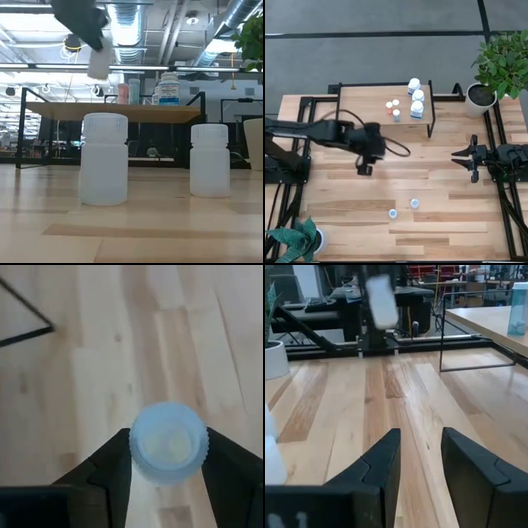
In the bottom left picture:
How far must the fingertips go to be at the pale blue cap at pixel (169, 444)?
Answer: About 0.023 meters.
